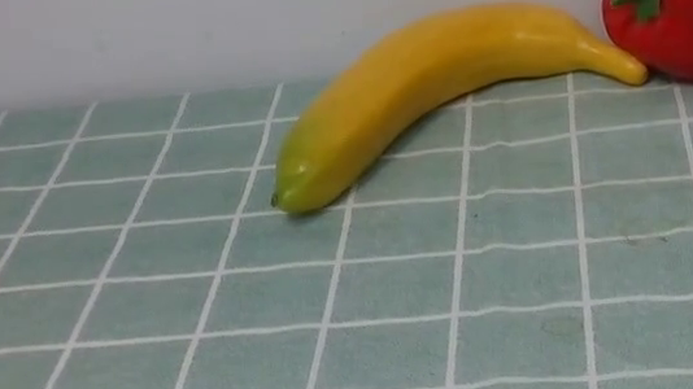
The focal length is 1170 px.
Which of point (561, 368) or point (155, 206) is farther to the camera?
point (155, 206)

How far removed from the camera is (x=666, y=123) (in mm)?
448

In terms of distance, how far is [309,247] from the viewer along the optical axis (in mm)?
421

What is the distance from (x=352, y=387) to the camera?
0.35m

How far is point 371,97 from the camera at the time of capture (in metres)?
0.45

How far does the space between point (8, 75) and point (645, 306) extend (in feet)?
1.04

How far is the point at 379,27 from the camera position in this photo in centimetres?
52.0

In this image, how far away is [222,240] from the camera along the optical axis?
0.43 meters

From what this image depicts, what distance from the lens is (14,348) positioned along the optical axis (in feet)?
1.31

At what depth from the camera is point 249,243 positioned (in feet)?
1.41

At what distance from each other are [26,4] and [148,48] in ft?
0.17

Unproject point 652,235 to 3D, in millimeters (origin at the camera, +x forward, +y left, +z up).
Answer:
(388, -103, -13)

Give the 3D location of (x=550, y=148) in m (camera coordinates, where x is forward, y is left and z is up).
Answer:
(0.447, -0.078, 0.018)

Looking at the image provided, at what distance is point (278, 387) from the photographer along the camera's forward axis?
1.178 feet

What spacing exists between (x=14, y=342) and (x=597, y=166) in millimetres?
214

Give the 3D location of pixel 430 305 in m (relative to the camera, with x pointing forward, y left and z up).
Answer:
(0.378, -0.027, -0.036)

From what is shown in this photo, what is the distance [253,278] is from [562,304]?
0.361ft

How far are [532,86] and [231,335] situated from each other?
181mm

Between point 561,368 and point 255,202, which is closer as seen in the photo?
point 561,368

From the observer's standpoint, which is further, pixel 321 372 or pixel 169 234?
pixel 169 234

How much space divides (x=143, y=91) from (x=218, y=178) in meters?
0.09
